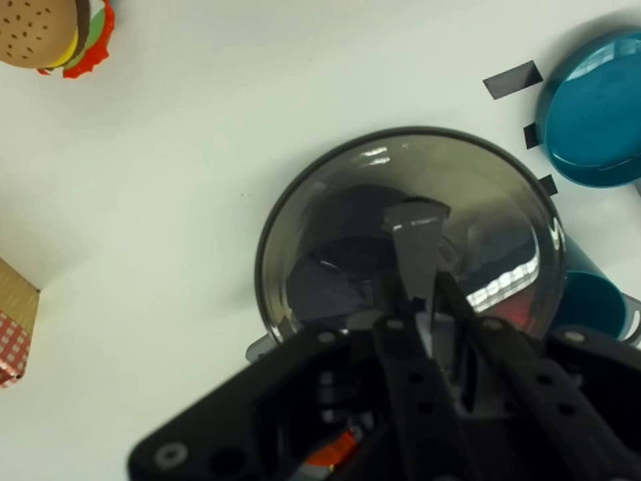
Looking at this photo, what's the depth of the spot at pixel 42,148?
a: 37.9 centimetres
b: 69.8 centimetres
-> a
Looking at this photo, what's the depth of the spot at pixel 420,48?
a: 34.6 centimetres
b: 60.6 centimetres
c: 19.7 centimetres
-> a
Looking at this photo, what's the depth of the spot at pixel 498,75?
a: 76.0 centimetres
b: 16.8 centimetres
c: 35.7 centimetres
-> c
